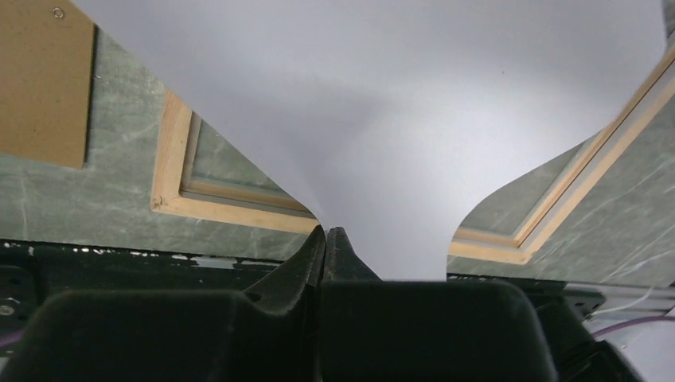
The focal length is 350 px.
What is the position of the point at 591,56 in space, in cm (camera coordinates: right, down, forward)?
(14.2, -7.6, 19.6)

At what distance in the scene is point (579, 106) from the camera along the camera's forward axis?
207 millimetres

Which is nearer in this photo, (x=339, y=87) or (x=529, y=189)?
(x=339, y=87)

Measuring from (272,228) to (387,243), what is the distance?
3.24 inches

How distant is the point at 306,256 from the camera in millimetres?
104

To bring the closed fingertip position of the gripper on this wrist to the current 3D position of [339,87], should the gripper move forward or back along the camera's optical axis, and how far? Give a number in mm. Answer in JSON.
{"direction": "forward", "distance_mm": 37}

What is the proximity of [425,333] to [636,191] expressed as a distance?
43.2 centimetres

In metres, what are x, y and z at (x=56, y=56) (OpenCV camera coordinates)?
(-0.145, -0.067, 0.172)

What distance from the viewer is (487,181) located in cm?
22.0

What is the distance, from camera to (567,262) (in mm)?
398

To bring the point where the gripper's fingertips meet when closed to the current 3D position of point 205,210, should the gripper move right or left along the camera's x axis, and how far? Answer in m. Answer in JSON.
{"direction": "left", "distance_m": 0.085}

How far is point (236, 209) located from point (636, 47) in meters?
0.262

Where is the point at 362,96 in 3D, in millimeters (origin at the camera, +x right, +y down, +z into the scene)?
(10, -51, 190)

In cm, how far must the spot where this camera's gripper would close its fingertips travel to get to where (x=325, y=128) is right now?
7.0

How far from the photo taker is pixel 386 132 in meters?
0.201

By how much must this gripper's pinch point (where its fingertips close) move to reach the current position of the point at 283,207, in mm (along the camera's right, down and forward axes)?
(-38, -6, 102)

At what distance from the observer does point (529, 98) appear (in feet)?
0.659

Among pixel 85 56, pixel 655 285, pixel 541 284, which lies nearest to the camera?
pixel 85 56

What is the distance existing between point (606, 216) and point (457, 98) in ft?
0.924

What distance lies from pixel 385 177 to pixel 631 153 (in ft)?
0.860

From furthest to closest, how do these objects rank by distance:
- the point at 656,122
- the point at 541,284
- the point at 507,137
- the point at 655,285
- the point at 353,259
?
the point at 655,285
the point at 541,284
the point at 656,122
the point at 507,137
the point at 353,259

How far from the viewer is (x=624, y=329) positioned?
0.546m

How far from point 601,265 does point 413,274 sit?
32.3cm

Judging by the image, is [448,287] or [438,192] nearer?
[448,287]

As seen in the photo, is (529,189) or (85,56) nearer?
(85,56)

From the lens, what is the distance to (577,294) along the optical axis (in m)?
0.427

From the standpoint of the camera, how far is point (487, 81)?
0.195m
